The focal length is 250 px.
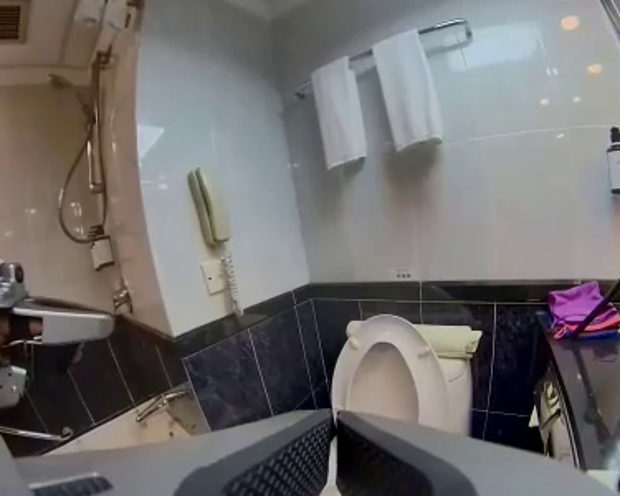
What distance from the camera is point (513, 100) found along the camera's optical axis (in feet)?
1.67

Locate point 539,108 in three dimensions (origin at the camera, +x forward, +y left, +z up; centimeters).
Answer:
(46.7, -57.8, 39.3)

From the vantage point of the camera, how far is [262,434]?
0.07 meters

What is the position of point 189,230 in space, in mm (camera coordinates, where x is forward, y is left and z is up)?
(666, 331, 53)

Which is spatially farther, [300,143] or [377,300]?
[300,143]

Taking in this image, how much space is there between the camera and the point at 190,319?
2.086ft

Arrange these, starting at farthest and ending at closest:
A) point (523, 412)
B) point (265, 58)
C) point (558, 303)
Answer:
point (265, 58) > point (523, 412) > point (558, 303)

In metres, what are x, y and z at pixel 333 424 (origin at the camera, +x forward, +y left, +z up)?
(0.093, -0.009, -0.077)

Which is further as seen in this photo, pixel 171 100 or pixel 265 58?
pixel 265 58

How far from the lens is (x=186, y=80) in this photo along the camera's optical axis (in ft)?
2.23

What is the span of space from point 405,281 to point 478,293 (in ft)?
0.76

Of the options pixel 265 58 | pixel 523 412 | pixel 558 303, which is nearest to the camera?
pixel 558 303

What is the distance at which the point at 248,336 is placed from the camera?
2.530 feet

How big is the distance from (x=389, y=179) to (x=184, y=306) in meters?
0.71

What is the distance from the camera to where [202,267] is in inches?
26.86

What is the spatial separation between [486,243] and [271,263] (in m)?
0.69

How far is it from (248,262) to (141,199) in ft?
1.21

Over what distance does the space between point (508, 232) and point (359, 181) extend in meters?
0.49

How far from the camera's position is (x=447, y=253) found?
677 millimetres

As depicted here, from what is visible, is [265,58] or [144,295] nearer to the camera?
[144,295]

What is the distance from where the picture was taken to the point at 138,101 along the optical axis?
0.57m

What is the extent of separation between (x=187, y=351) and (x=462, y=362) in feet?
2.53

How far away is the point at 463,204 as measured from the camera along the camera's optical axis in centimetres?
63.3
